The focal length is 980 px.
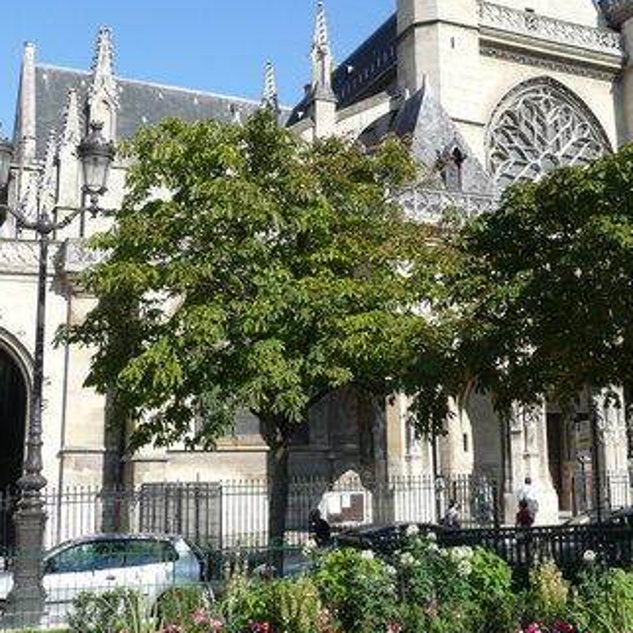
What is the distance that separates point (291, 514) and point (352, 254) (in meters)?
9.56

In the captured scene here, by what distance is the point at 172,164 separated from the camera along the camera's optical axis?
604 inches

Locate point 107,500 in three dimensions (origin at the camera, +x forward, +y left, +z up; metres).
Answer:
(23.26, 4.76, -4.17)

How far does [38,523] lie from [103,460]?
12922 millimetres

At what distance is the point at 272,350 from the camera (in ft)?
45.7

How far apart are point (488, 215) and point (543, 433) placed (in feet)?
32.2

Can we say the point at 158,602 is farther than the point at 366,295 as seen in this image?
No

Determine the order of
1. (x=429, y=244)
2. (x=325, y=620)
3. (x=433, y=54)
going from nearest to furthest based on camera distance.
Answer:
(x=325, y=620) → (x=429, y=244) → (x=433, y=54)

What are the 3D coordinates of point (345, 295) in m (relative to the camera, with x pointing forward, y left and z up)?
(14.42, -0.42, 0.31)

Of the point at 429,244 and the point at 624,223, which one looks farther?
the point at 429,244

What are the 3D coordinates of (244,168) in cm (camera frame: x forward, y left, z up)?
(1553, 114, 236)

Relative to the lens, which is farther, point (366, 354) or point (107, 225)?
point (107, 225)

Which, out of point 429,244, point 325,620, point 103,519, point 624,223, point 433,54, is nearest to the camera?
point 325,620

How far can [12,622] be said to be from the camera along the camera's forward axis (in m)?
11.3

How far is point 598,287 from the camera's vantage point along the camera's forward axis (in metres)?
12.5

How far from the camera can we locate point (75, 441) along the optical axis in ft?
78.8

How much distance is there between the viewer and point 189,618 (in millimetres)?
8910

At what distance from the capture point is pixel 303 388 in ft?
48.0

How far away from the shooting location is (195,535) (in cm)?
2132

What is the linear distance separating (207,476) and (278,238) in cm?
1040

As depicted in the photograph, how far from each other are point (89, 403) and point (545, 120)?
19.1 m

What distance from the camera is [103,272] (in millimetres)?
15147

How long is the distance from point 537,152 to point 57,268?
1700 centimetres
